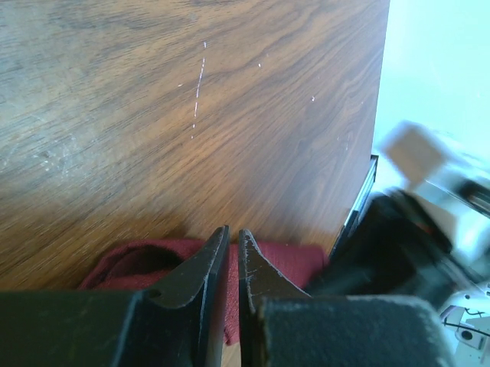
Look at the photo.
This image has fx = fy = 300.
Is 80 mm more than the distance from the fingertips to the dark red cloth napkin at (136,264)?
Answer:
yep
